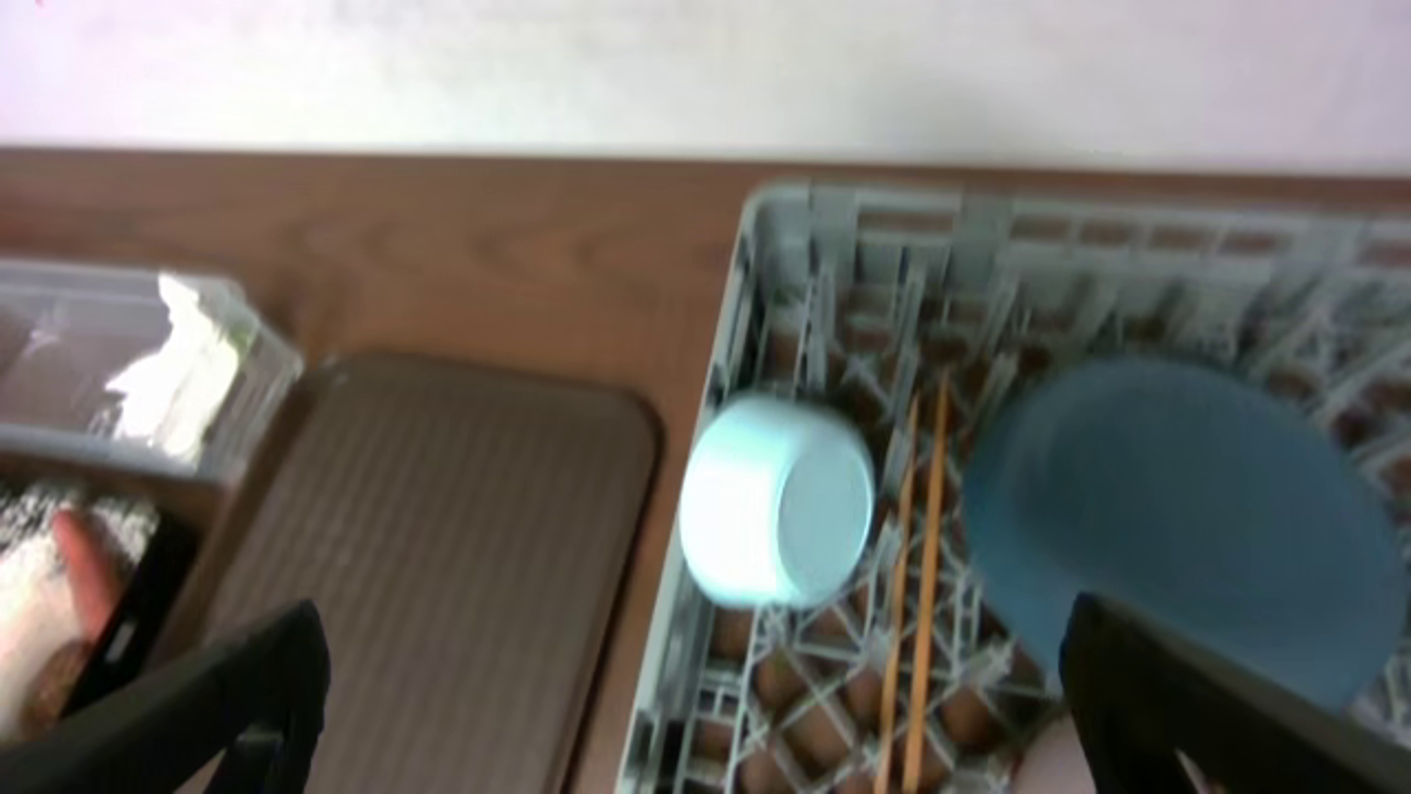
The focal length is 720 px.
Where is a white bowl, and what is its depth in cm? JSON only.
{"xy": [777, 497], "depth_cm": 34.8}
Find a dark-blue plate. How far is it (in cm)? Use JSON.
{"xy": [1182, 519], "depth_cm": 33.5}
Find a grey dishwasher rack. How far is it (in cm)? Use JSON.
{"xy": [830, 239], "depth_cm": 49.4}
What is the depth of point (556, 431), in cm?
52.1
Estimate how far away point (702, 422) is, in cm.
39.8
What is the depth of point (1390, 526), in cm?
32.3
